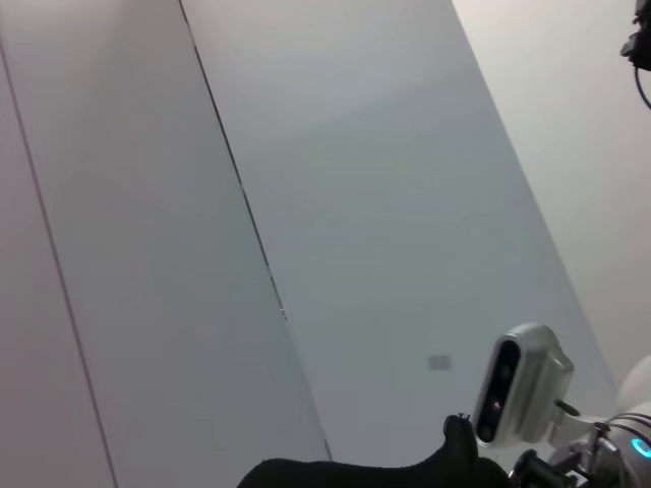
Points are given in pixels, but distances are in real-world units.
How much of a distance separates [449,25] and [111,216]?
54.6 centimetres

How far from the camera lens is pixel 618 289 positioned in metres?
1.472

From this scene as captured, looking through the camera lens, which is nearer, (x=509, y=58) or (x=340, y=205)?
(x=340, y=205)

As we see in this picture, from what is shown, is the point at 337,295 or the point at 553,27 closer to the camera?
the point at 337,295

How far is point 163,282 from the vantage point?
2.464 ft

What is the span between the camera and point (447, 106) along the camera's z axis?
895 mm

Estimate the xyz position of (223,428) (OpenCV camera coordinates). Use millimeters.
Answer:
(-113, 216, 739)

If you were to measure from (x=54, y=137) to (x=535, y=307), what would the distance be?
0.627 m

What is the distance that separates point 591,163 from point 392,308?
0.877 m

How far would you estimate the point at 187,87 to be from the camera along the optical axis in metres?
0.999

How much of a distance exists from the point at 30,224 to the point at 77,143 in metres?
0.149

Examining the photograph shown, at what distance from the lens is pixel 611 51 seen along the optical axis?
4.978 ft

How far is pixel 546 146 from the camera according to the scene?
1554 millimetres

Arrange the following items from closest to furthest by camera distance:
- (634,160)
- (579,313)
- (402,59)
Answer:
(579,313), (402,59), (634,160)

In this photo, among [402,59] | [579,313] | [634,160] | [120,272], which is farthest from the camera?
[634,160]

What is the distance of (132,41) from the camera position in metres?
0.917

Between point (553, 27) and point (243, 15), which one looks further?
point (553, 27)

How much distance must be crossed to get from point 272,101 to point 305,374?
440mm

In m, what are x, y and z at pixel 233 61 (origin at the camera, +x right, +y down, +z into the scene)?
(-0.143, -0.312, 1.045)

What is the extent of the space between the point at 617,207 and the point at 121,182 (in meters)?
1.195

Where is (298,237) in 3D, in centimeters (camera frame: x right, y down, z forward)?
(-3.1, -1.5, 96.8)

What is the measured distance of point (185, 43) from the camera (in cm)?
105.5

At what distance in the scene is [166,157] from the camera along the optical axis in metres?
0.868
